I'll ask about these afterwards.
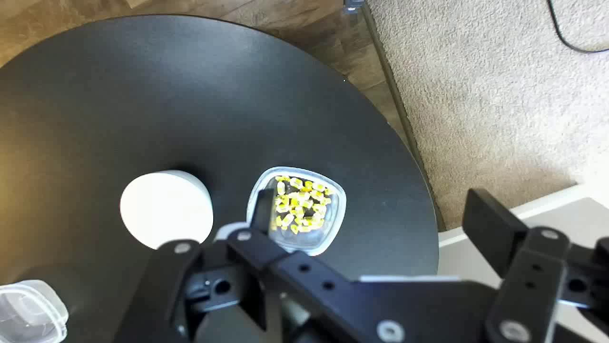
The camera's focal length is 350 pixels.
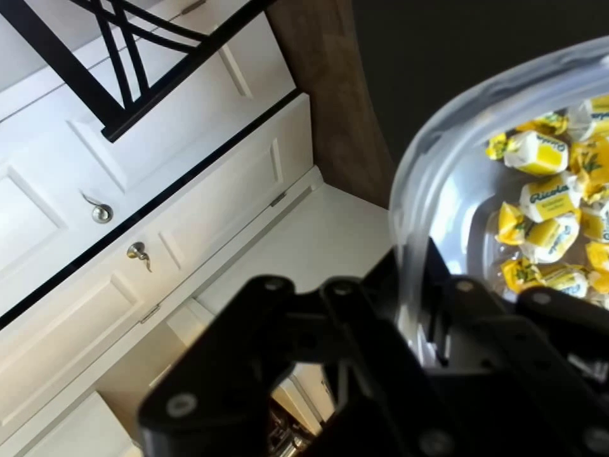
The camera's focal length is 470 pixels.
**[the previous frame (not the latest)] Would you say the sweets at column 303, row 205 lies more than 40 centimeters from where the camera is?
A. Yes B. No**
A. Yes

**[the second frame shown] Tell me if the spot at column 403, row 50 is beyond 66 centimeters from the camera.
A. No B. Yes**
A. No

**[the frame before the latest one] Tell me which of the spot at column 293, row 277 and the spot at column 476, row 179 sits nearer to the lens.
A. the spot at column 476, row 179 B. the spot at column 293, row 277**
B. the spot at column 293, row 277

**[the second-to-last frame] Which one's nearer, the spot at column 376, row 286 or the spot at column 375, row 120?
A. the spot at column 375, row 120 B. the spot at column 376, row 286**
B. the spot at column 376, row 286

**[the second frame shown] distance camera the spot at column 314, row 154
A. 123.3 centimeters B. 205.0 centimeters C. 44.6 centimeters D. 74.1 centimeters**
B. 205.0 centimeters

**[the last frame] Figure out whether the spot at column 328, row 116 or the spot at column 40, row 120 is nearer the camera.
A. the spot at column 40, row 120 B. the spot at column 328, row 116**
A. the spot at column 40, row 120

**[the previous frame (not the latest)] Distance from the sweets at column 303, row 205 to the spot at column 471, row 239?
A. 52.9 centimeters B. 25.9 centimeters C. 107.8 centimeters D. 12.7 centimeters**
A. 52.9 centimeters

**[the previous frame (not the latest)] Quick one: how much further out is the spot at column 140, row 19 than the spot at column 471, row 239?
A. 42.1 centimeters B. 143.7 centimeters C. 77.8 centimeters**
A. 42.1 centimeters

